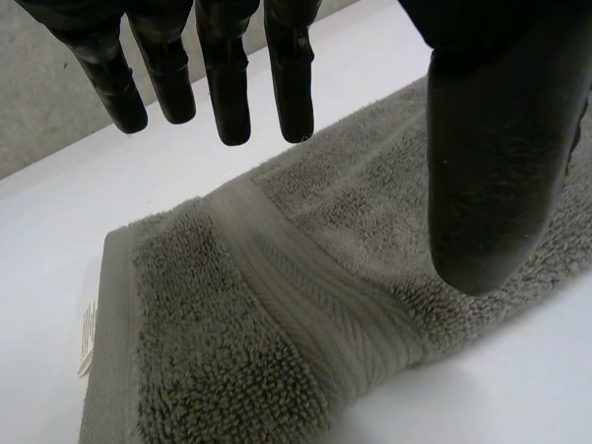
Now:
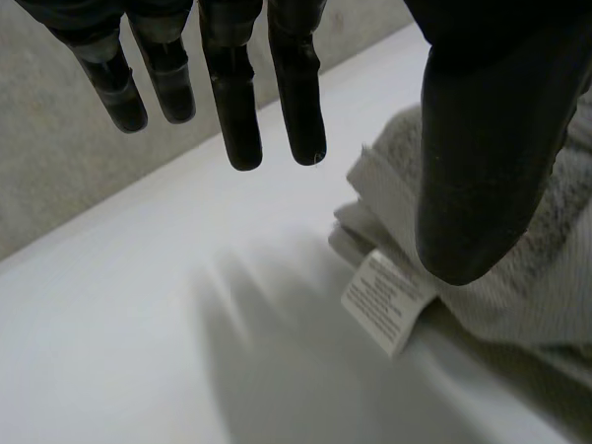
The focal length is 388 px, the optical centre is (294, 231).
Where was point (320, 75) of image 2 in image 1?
hidden
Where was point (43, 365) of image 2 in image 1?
[16, 317]
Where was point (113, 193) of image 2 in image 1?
[56, 150]
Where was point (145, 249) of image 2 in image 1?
[114, 201]
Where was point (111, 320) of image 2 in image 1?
[92, 268]
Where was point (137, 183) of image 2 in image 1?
[84, 139]
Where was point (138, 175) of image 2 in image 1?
[84, 131]
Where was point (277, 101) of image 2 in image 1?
hidden
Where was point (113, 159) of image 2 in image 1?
[56, 111]
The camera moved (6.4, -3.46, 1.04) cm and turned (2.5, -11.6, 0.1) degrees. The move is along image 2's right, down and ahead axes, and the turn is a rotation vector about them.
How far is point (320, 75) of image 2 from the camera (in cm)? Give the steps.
Same point in image 1: hidden, so can't triangulate
Depth by eye ≈ 72.3 cm
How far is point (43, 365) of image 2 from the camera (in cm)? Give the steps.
Same point in image 1: (16, 317)
Lens distortion: small
Corrected for the turn = (16, 317) rotated by (-2.5, 11.6, -0.1) degrees = (119, 325)
Shift in x = 119 - 43 = 76 px
Pixels from centre = 119 - 294 = -175 px
Depth = (focal length × move right - pixels from centre × move ahead) / shift = (388 × 6.4 - (-175) × 1.04) / 76 = (2483.2 - (-182)) / 76 = 2665.2 / 76 = 35.1 cm
